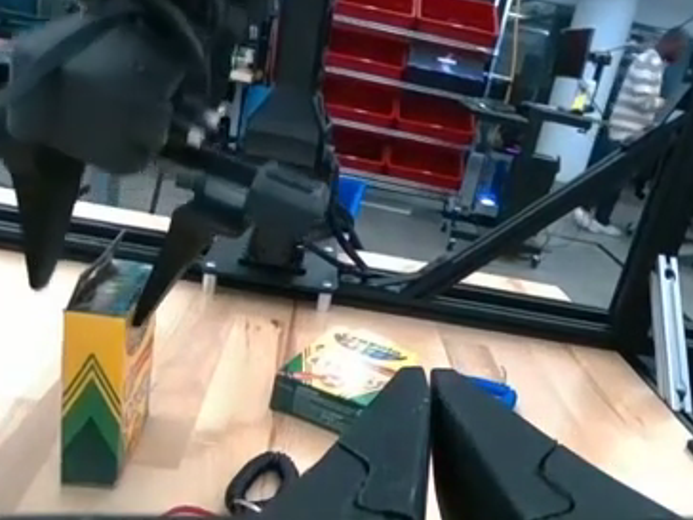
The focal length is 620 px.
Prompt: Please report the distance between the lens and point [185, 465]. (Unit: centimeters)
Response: About 33.9 cm.

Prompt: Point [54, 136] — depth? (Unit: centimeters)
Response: About 22.8 cm.

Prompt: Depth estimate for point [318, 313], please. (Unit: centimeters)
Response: About 56.5 cm.

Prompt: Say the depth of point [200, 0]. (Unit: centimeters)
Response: About 26.2 cm.

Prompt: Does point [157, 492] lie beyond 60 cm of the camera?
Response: No.

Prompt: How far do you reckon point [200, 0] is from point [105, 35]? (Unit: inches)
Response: About 1.8 in.

